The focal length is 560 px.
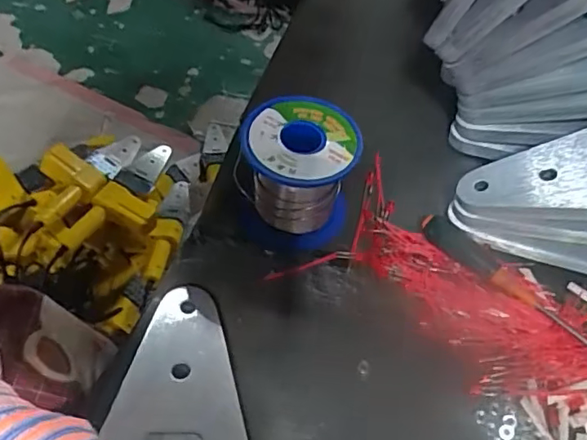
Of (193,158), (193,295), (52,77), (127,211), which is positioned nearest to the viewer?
(193,295)

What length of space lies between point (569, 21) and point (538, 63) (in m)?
0.031

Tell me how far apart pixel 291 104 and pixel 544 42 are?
0.488 feet

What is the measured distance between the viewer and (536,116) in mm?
355

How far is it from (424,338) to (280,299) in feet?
0.267

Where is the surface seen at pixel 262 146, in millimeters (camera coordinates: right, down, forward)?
(-17, -40, 300)

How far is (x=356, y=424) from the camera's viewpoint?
0.275 m

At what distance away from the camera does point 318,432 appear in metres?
0.271

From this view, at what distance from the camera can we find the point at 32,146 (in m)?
1.416

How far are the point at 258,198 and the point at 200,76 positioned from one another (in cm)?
144.5

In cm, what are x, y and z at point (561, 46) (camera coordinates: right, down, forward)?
(15.2, -9.9, 31.4)

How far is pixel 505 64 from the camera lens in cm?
33.4

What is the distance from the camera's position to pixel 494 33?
32.4 cm

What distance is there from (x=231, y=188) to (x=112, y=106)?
1.278m

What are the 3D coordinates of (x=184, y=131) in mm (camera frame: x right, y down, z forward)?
(-293, -236, 1494)

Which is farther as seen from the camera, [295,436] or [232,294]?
[232,294]

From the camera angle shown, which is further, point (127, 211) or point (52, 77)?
point (52, 77)

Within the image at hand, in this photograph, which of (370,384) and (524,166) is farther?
(524,166)

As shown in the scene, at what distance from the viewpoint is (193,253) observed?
32.7 centimetres

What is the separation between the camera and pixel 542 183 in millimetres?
315

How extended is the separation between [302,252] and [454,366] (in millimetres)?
106

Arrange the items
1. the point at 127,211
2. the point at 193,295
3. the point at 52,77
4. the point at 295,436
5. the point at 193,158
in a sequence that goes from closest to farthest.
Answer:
1. the point at 295,436
2. the point at 193,295
3. the point at 127,211
4. the point at 193,158
5. the point at 52,77

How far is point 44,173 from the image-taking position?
1.066m
